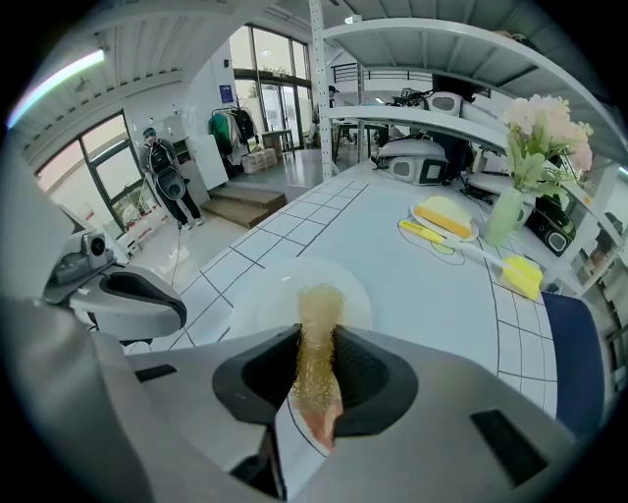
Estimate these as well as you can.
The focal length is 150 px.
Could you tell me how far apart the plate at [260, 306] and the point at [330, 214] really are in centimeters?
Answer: 22.2 centimetres
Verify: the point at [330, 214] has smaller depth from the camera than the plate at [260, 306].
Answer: No
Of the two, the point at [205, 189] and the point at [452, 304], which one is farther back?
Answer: The point at [205, 189] is further.
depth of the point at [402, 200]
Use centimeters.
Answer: Around 33.2 centimetres.
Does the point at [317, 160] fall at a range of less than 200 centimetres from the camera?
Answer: No
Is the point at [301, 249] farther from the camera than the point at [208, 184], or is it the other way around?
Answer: The point at [208, 184].
